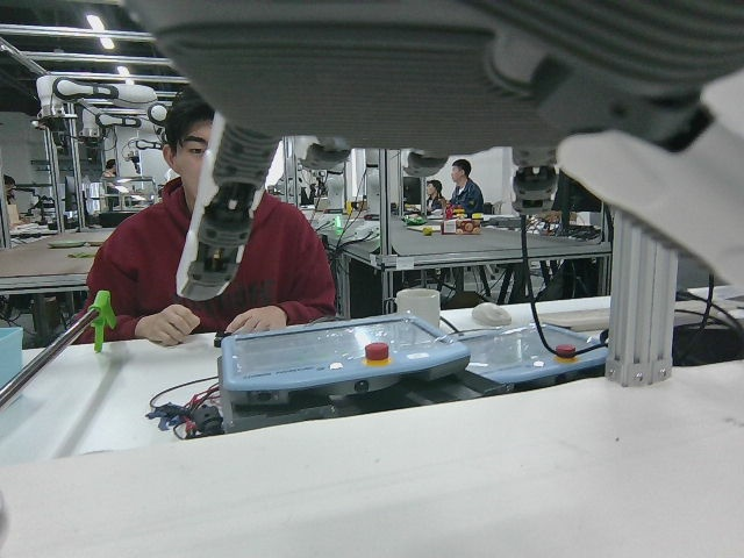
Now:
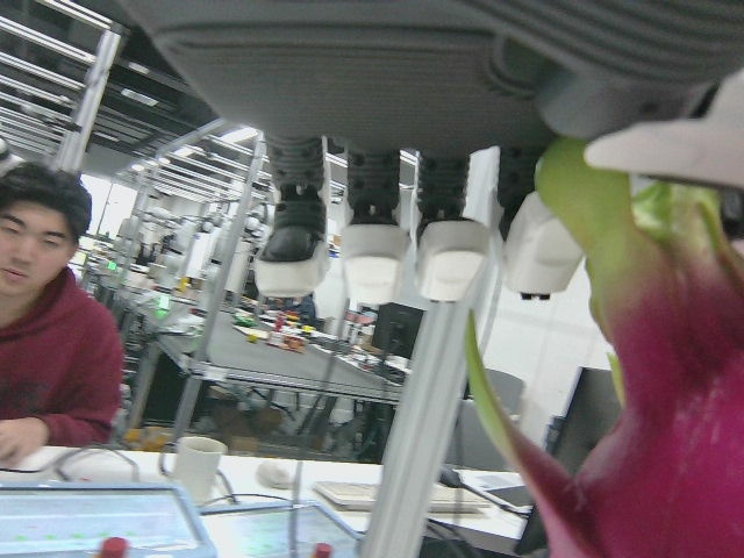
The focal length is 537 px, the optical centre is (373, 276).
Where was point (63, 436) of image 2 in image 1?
[298, 317]
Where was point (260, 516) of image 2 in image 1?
[492, 339]
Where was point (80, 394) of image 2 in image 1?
[300, 284]
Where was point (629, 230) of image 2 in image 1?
out of view
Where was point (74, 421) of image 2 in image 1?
[303, 306]
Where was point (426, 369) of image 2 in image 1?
hidden
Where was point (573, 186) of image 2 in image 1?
out of view
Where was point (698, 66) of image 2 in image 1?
on the gripper
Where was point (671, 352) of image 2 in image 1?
out of view
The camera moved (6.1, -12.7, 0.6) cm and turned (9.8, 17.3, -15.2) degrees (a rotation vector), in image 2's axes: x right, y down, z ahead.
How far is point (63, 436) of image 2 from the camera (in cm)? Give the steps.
In image 1: (298, 317)
Lens distortion: small
With the camera's turn undone = (298, 317) rotated by (-9.8, -17.3, 15.2) degrees = (94, 372)
Parallax in y = 372 - 436 = -64 px
Pixels from centre = 372 - 276 = 96 px
Depth = (focal length × move down - pixels from centre × move ahead) / parallax = (537 × (-12.7) - 96 × 0.6) / (-64) = (-6819.9 - 57.6) / (-64) = -6877.5 / (-64) = 107.5 cm
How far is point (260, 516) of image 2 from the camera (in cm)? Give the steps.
In image 1: (492, 339)
Lens distortion: small
With the camera's turn undone = (492, 339) rotated by (-9.8, -17.3, 15.2) degrees = (297, 441)
Parallax in y = 441 - 516 = -75 px
Pixels from centre = 441 - 276 = 165 px
Depth = (focal length × move down - pixels from centre × move ahead) / parallax = (537 × (-12.7) - 165 × 0.6) / (-75) = (-6819.9 - 99) / (-75) = -6918.9 / (-75) = 92.3 cm
